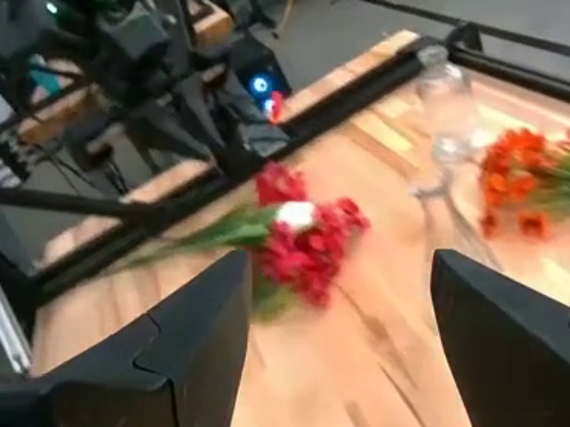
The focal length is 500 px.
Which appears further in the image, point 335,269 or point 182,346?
point 335,269

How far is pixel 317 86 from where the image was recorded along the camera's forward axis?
2.877ft

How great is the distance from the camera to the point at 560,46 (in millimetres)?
2123

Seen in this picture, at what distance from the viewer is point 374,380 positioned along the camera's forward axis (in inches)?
16.63

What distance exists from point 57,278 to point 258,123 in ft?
1.247

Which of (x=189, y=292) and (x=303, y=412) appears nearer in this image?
(x=189, y=292)

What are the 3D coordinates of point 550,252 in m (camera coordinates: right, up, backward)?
(0.237, -0.035, -0.435)

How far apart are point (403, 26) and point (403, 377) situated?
2954 mm

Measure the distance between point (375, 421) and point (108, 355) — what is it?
373 mm

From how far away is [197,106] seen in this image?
48.4 centimetres

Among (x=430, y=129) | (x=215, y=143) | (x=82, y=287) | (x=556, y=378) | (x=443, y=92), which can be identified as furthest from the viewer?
(x=82, y=287)

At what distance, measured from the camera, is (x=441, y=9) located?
9.671 ft

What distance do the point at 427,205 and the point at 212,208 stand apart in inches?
17.20

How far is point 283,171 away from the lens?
2.202 feet

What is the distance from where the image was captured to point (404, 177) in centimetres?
60.0

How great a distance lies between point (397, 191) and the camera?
586mm

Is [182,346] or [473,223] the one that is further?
[473,223]

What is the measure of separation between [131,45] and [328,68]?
2719 millimetres

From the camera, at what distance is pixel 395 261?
20.01 inches

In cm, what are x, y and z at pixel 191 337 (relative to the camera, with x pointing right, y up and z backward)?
(-1.3, -1.7, -6.9)

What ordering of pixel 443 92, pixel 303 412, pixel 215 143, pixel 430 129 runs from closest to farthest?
pixel 303 412, pixel 215 143, pixel 443 92, pixel 430 129

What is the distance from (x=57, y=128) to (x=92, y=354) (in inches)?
69.20

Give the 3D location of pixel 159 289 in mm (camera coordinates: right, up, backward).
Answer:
(-160, -96, -651)
